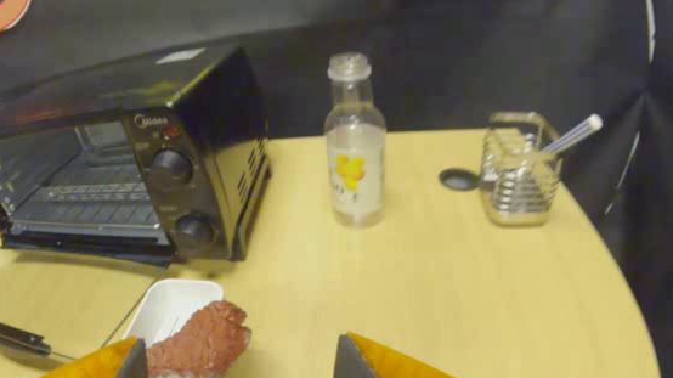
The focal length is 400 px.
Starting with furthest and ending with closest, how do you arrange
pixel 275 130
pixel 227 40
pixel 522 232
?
pixel 275 130 → pixel 227 40 → pixel 522 232

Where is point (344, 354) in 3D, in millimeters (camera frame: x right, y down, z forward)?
(6, 73, 141)

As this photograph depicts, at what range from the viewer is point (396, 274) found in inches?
14.68

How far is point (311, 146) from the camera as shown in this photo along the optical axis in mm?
658

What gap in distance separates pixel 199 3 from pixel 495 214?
59.0cm

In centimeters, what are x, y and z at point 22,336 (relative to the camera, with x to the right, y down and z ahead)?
(-24.1, 13.9, 21.5)

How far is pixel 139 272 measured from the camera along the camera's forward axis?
372 millimetres

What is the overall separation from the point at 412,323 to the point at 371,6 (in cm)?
54.8

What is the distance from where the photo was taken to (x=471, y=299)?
336 millimetres

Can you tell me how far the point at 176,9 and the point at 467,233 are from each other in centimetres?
61.1

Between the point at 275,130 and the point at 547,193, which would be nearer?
the point at 547,193

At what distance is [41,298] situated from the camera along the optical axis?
1.076 ft

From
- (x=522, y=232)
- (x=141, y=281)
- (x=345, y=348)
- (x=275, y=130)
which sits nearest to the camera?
(x=345, y=348)

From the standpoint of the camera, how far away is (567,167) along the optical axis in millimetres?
753

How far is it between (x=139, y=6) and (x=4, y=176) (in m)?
0.426

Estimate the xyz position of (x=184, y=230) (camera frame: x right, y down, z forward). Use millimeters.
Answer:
(-139, 44, 337)

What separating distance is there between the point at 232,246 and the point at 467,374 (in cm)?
26.7

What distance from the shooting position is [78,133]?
1.700 feet

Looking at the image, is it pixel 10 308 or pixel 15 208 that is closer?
pixel 10 308

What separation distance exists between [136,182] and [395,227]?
1.165 ft

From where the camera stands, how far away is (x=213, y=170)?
1.070 feet

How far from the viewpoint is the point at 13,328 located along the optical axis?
22.0cm

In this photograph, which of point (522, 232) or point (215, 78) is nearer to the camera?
point (215, 78)
